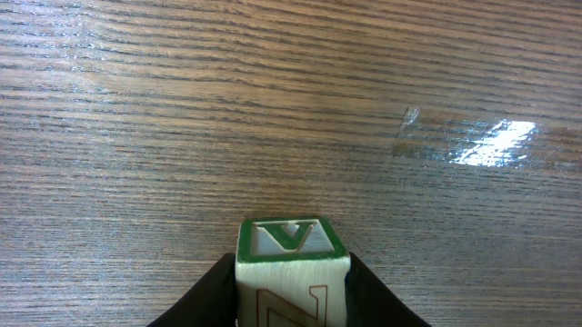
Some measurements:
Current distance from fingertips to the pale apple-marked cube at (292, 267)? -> 0.021 m away.
